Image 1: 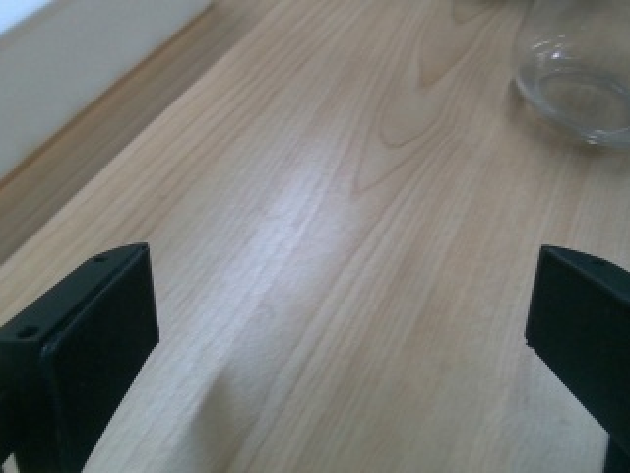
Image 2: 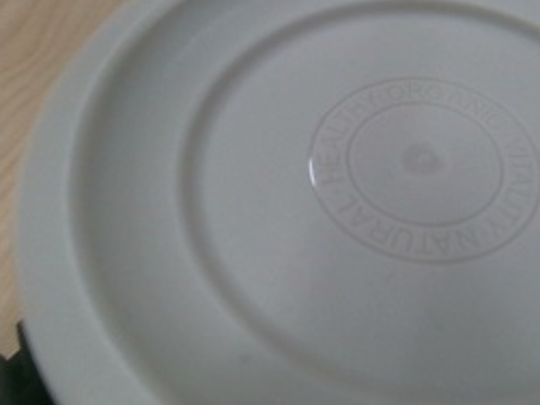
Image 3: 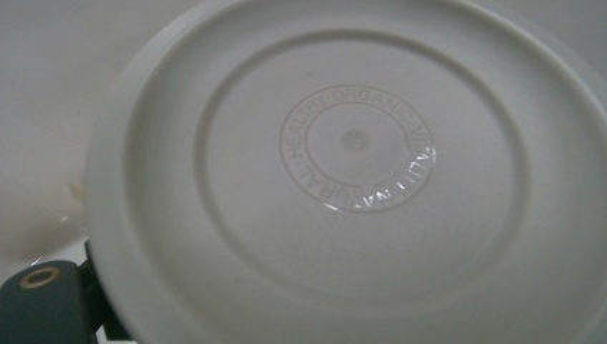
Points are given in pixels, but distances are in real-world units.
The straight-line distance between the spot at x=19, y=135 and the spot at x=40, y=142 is 0.006 meters.
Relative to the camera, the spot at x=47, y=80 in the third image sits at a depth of 0.092 meters.
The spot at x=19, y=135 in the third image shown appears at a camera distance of 0.095 meters.
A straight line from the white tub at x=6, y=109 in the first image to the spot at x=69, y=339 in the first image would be 0.120 meters long.
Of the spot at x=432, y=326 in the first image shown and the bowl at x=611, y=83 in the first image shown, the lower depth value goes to the spot at x=432, y=326 in the first image shown.
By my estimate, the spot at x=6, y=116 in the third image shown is 0.090 meters from the camera.
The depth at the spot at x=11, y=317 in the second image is 0.141 meters.
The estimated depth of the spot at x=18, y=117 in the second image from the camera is 0.186 meters.
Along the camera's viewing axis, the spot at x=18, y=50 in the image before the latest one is 0.208 meters out.
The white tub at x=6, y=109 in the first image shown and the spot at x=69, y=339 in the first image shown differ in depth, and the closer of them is the spot at x=69, y=339 in the first image shown.
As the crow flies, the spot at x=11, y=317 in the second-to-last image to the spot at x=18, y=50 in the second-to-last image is 0.118 meters.
